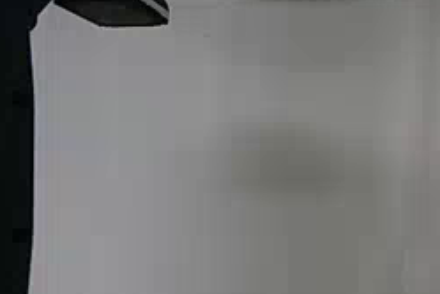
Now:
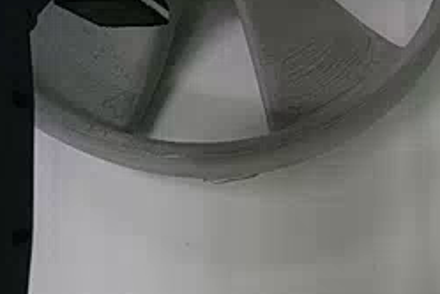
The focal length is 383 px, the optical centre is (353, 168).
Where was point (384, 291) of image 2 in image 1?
[389, 104]
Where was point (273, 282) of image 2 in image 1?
[285, 82]
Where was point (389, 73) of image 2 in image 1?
out of view
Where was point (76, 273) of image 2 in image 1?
[99, 51]
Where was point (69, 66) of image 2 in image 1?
out of view
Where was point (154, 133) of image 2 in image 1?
out of view
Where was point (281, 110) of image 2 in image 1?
out of view
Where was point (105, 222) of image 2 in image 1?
hidden
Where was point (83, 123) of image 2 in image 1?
out of view
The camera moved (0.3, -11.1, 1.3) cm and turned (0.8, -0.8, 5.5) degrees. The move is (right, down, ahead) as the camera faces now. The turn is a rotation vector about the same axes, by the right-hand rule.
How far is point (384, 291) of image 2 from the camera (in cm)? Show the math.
In image 1: (389, 104)
Lens distortion: small
With the camera's turn undone = (389, 104) rotated by (-0.8, 0.8, -5.5) degrees = (388, 106)
Shift in y = 106 - 291 = -185 px
Pixels from centre = 106 - 168 = -62 px
Depth = (focal length × move down - pixels from centre × move ahead) / shift = (383 × (-11.1) - (-62) × 1.3) / (-185) = (-4251.3 - (-80.6)) / (-185) = -4170.7 / (-185) = 22.5 cm
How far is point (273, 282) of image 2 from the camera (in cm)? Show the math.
In image 1: (285, 82)
Lens distortion: small
With the camera's turn undone = (285, 82) rotated by (-0.8, 0.8, -5.5) degrees = (283, 94)
Shift in y = 94 - 282 = -188 px
Pixels from centre = 94 - 168 = -74 px
Depth = (focal length × move down - pixels from centre × move ahead) / shift = (383 × (-11.1) - (-74) × 1.3) / (-188) = (-4251.3 - (-96.2)) / (-188) = -4155.1 / (-188) = 22.1 cm
